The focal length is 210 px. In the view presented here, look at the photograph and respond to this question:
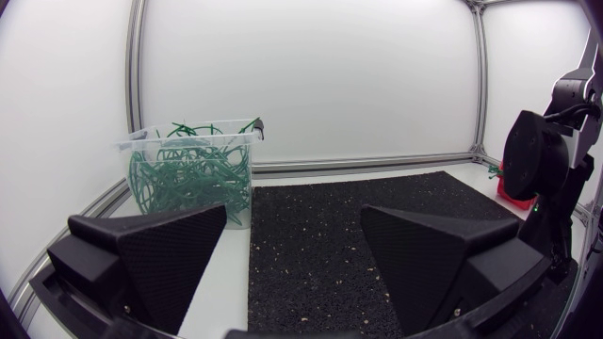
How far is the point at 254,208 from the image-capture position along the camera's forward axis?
0.414m

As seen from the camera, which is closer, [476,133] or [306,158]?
[306,158]

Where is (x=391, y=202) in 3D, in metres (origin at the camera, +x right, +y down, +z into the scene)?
(0.215, 0.108, 0.422)

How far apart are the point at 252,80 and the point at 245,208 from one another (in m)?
0.369

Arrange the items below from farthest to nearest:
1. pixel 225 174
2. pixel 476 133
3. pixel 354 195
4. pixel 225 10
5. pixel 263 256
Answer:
pixel 476 133 > pixel 225 10 > pixel 354 195 > pixel 225 174 > pixel 263 256

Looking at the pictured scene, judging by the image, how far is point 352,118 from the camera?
2.083 feet

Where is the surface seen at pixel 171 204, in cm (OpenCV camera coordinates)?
(-21.6, 9.2, 33.2)

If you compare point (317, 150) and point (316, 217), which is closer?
point (316, 217)

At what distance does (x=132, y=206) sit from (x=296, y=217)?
39.2cm

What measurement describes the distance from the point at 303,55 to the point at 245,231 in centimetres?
48.2

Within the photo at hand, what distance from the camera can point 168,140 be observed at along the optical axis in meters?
0.284

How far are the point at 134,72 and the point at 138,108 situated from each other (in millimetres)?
113

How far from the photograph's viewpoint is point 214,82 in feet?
1.813

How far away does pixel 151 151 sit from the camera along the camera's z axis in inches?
11.44

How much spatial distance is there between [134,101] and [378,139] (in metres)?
0.775

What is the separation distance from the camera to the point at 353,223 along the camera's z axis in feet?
1.180

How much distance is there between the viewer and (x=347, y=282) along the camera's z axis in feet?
0.757

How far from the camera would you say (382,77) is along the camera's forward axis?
61.1cm

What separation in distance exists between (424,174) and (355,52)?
0.431m

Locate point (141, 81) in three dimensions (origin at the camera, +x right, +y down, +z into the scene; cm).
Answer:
(-46.1, -22.0, 50.9)

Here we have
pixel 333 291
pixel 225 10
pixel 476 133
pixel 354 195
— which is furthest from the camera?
pixel 476 133

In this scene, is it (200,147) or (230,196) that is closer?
(200,147)

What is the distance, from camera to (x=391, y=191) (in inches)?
18.80
